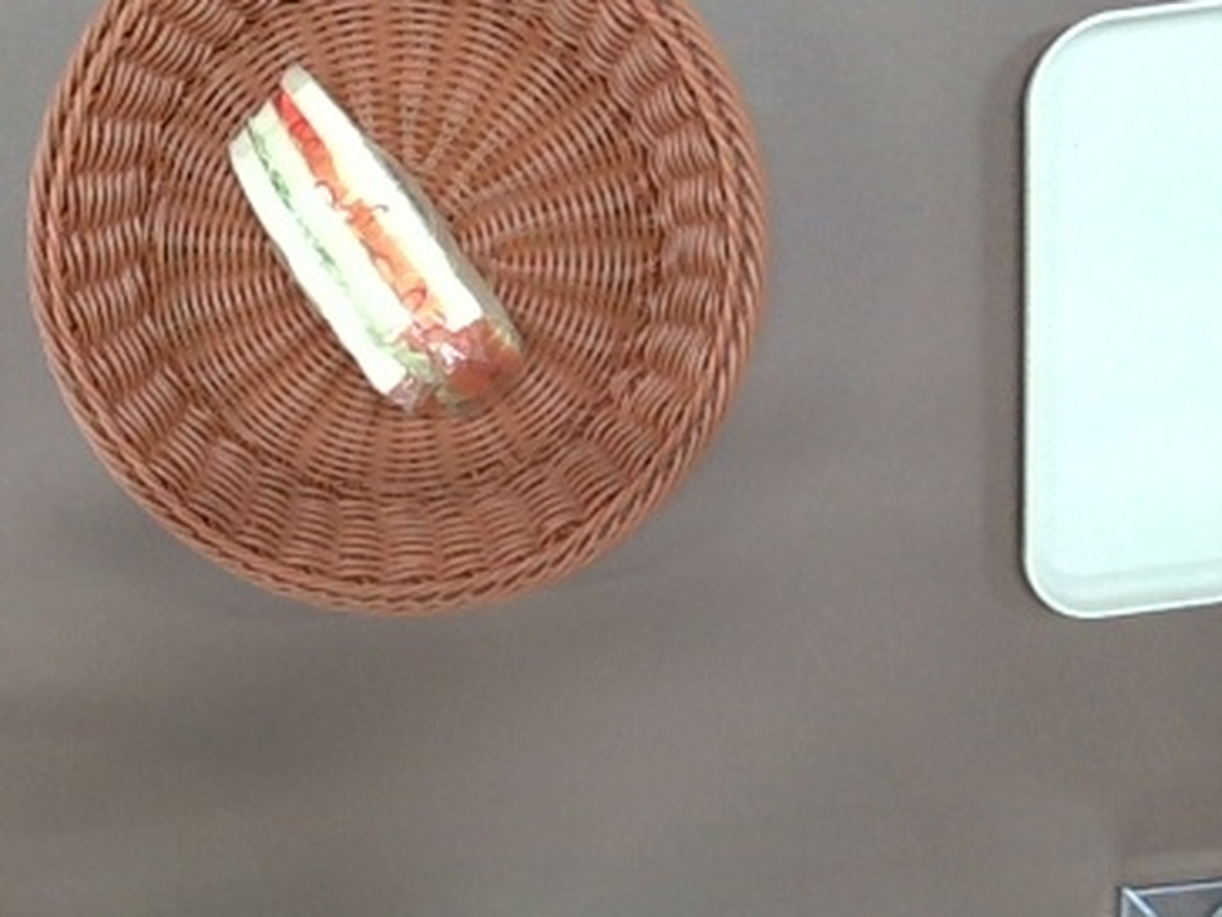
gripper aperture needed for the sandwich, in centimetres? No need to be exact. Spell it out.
Five centimetres.

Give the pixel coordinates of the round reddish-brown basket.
132,418

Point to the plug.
No plug visible.

